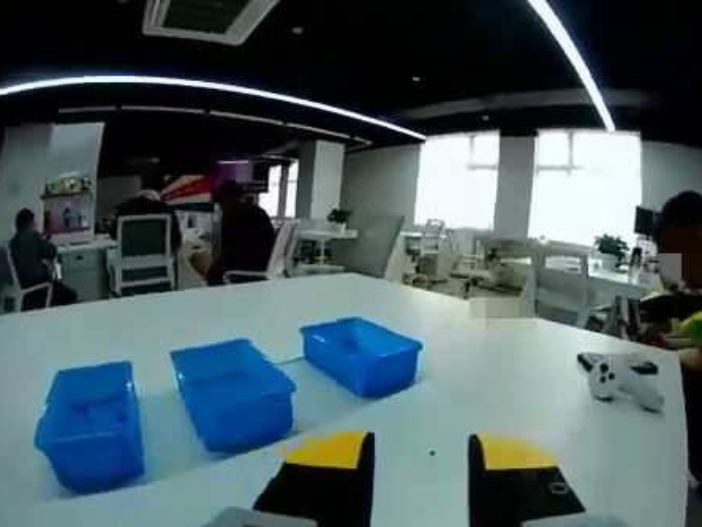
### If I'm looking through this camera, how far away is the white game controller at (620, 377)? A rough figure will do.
roughly 35 cm

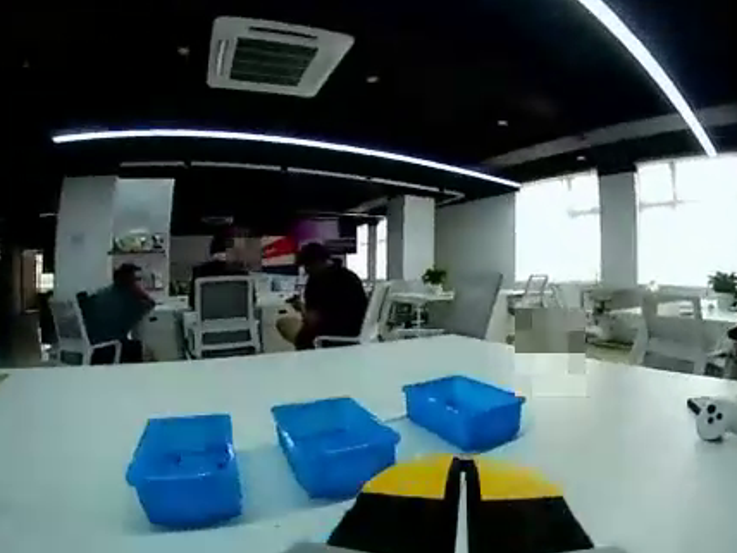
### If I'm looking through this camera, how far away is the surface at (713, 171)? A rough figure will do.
roughly 283 cm

